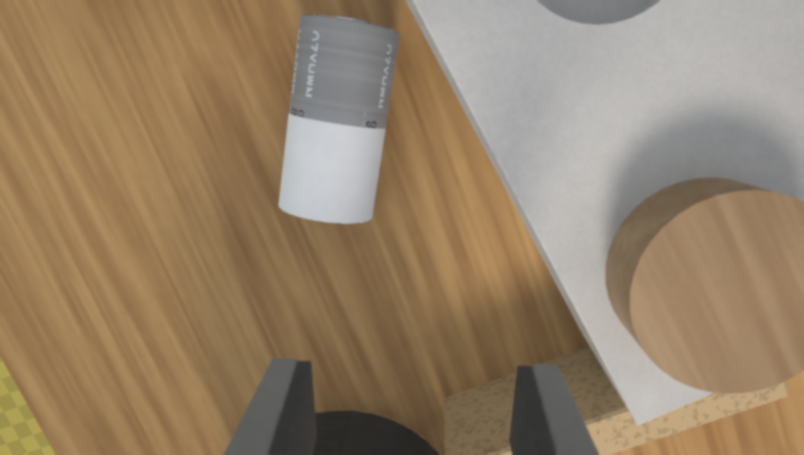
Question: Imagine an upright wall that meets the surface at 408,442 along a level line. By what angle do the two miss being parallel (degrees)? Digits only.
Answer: 0

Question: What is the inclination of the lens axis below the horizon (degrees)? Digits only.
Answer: 76

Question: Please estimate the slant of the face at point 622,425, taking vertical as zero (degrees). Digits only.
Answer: 90

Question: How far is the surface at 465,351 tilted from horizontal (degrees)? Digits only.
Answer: 0

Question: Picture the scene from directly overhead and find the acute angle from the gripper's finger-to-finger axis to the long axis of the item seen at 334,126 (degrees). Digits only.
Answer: 81

